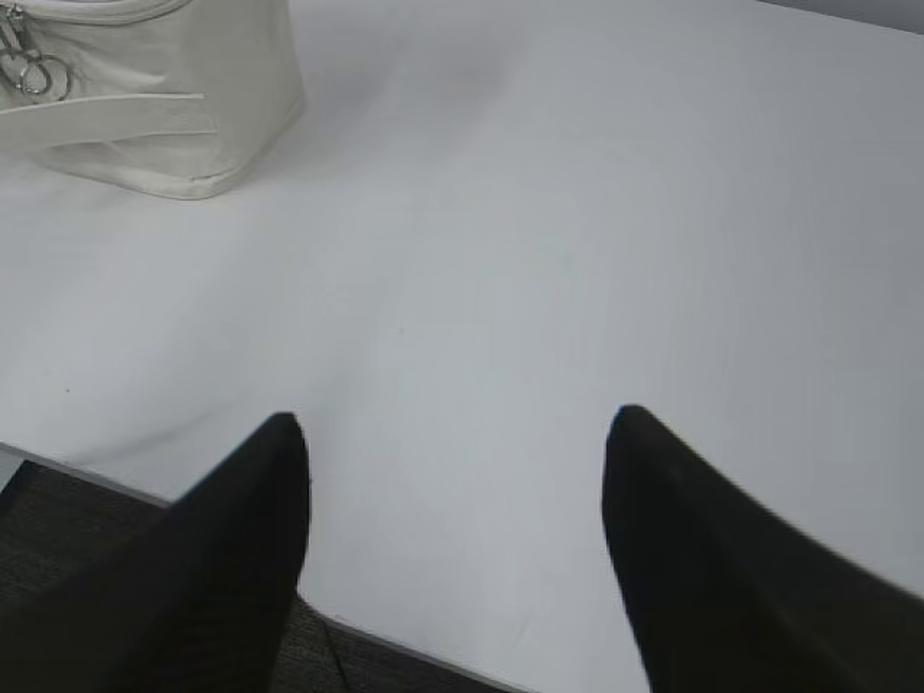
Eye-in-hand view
Operator: Give a pixel on the bag, and its distance along the optical axis in metres. Format: JSON
Robot: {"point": [172, 100], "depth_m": 0.395}
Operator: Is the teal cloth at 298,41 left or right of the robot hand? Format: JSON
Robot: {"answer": null}
